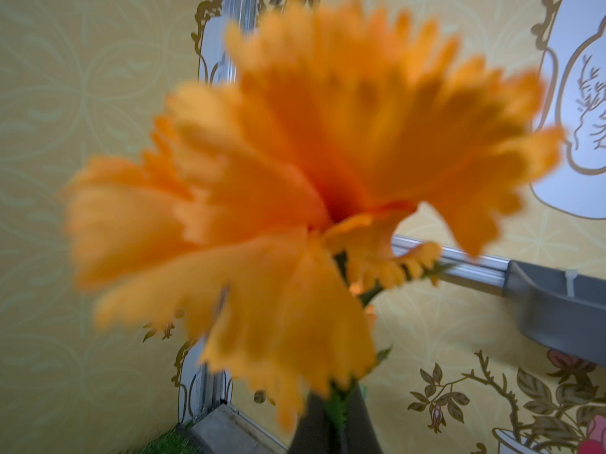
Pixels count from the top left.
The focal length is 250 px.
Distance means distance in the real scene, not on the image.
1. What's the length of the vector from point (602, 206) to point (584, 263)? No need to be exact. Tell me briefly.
They're about 61 millimeters apart.
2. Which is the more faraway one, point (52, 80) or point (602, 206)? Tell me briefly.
Farther: point (52, 80)
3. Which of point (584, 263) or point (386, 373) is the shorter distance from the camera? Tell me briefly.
Closer: point (584, 263)
